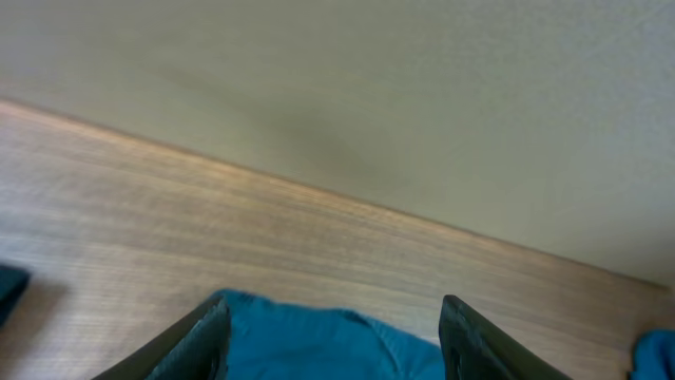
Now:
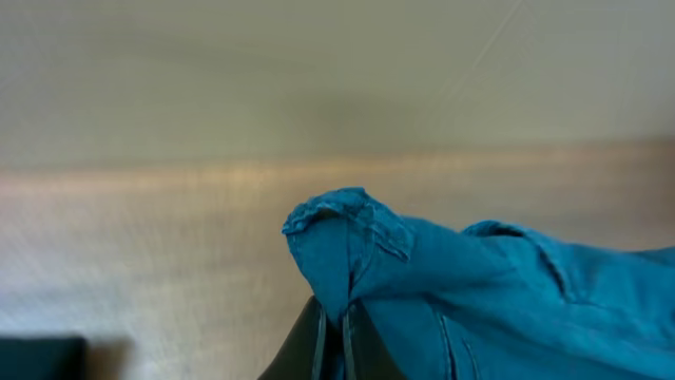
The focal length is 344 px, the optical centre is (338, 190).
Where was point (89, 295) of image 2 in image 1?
[45, 233]
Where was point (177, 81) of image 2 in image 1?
[197, 84]
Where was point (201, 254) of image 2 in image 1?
[159, 230]
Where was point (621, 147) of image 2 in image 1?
[525, 255]
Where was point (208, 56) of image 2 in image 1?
[232, 76]
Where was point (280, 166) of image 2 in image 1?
[252, 177]
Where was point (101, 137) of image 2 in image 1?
[108, 100]
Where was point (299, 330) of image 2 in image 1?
on the gripper
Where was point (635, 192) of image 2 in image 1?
[522, 294]
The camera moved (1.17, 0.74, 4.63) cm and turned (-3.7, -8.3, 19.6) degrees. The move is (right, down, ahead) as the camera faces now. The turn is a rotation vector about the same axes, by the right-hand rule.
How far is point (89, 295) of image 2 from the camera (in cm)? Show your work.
Same point in image 1: (45, 233)
Lens distortion: small
With the camera's turn undone = (45, 233) rotated by (3.7, 8.3, -19.6) degrees = (148, 285)
Disparity in x = 148 - 89 = 59 px
Pixels from centre = 148 - 338 = -190 px
Depth = (focal length * move right - pixels from centre * move ahead) / disparity = (344 * 1.17 - (-190) * 4.63) / 59 = (402.48 - (-879.7)) / 59 = 1282.18 / 59 = 21.7 cm
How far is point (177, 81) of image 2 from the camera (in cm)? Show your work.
Same point in image 1: (197, 84)
Lens distortion: small
With the camera's turn undone = (197, 84) rotated by (3.7, 8.3, -19.6) degrees = (220, 110)
Disparity in x = 220 - 177 = 43 px
Pixels from centre = 220 - 338 = -118 px
Depth = (focal length * move right - pixels from centre * move ahead) / disparity = (344 * 1.17 - (-118) * 4.63) / 43 = (402.48 - (-546.34)) / 43 = 948.82 / 43 = 22.1 cm
